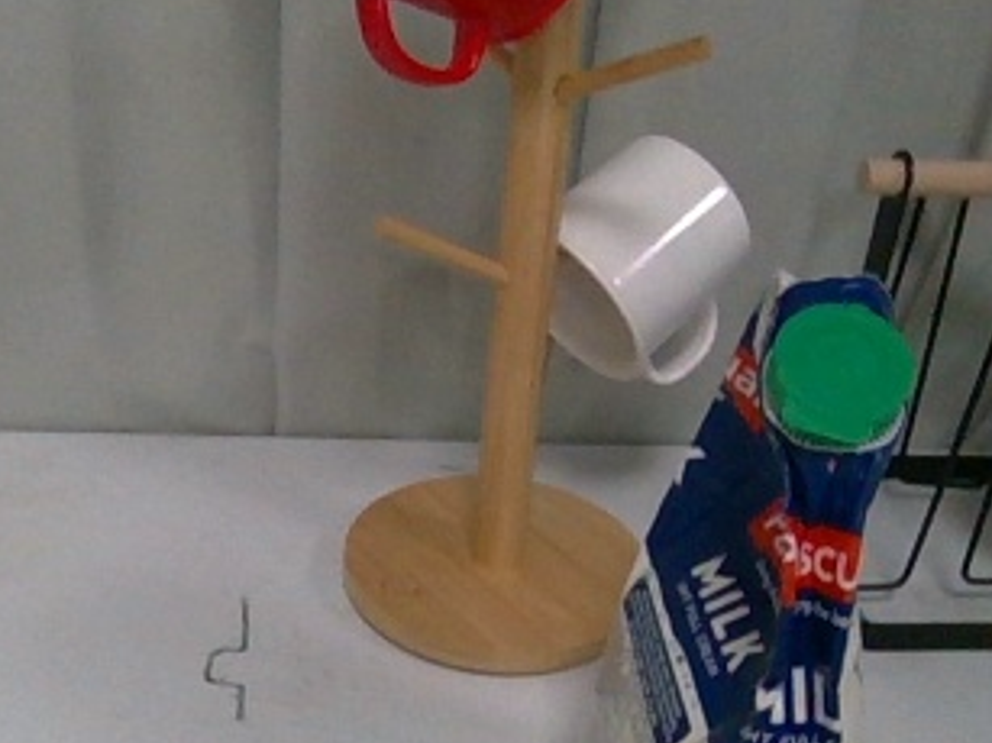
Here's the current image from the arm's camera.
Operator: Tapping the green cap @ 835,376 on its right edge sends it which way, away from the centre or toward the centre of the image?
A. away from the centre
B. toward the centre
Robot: B
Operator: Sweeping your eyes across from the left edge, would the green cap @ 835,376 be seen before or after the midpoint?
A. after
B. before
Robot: A
